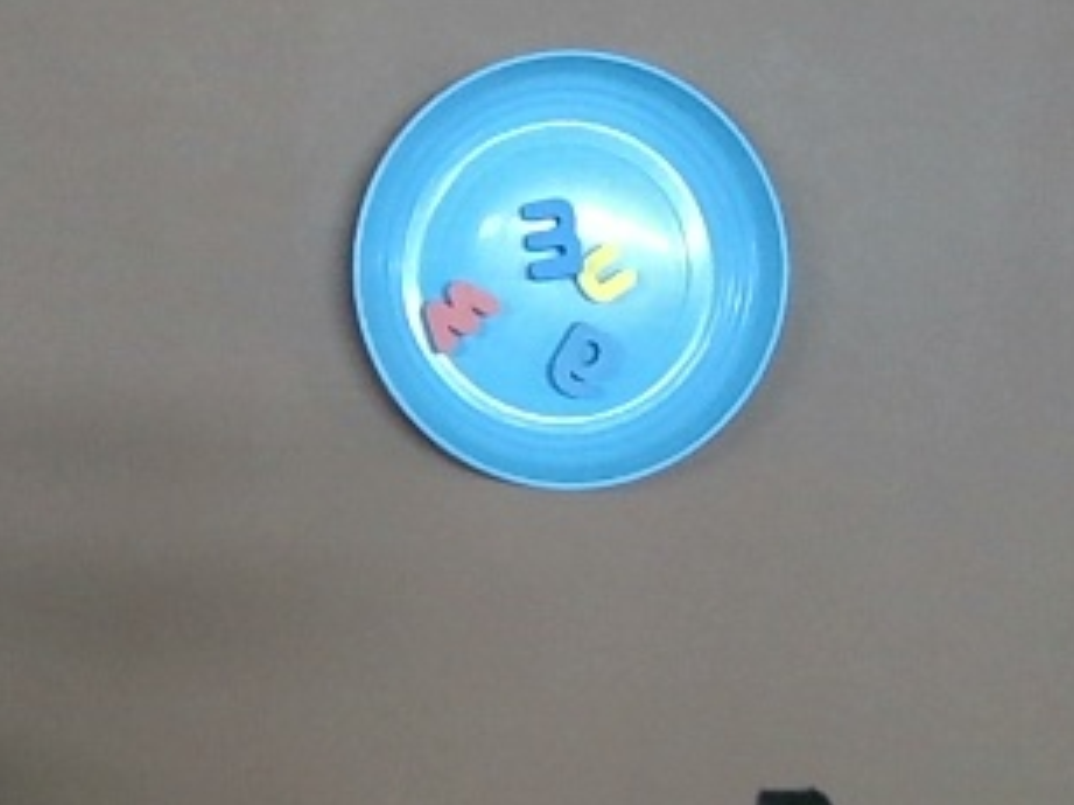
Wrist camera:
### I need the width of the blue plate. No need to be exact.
The blue plate is approximately 20 cm in width.

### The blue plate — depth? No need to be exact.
The blue plate appears at a camera distance of 63 cm.

